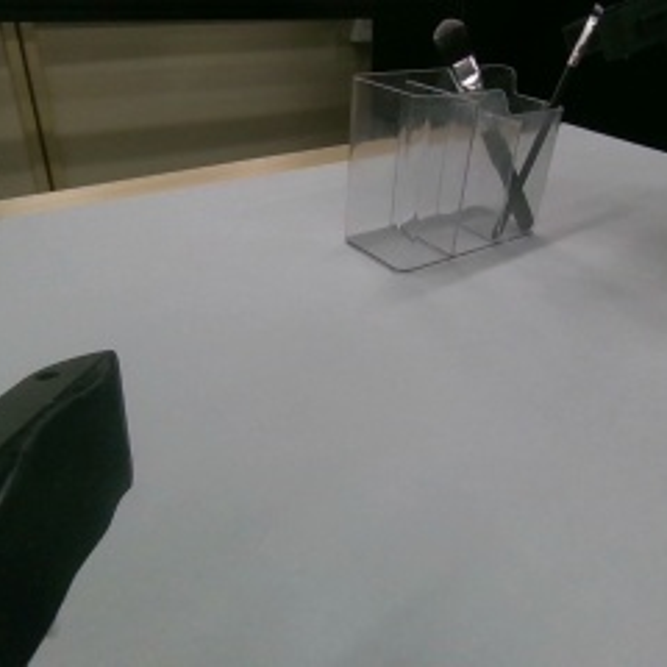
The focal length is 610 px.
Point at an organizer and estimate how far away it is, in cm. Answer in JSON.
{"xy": [437, 201], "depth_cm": 34.3}
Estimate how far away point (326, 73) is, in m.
1.700
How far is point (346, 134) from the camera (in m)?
1.835
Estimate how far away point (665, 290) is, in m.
0.359
